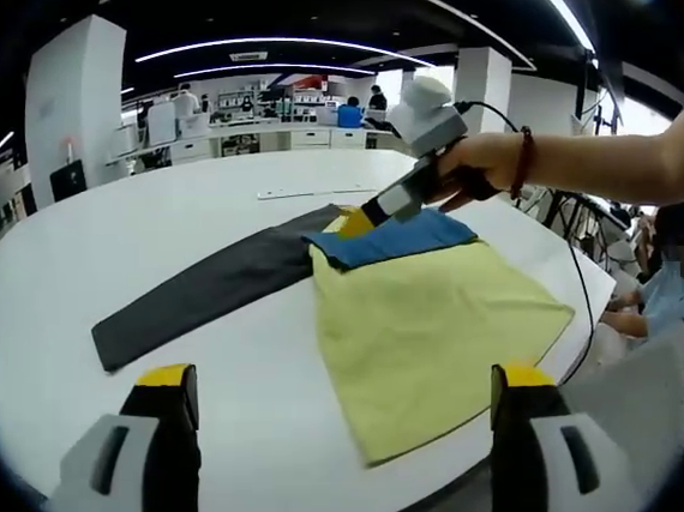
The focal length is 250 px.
Which one is closer up, the spot at (342,101) or the spot at (227,411)?
the spot at (227,411)

The spot at (197,357) vs the spot at (124,269): is the first one nearer the camera?
yes

Could you figure out which of the spot at (295,421) and the spot at (345,192) is farther away?
the spot at (345,192)

quick q: the spot at (297,337) under 300 millimetres from the cam?
yes

Roughly how far is the spot at (227,411) from the spot at (345,192) in the actual scene?
approx. 535 millimetres

What's the spatial distance between the spot at (197,357) and the spot at (297,337)?
approx. 103 millimetres

Estimate the true distance between the spot at (124,269) and the spot at (295,421).
approx. 358 millimetres

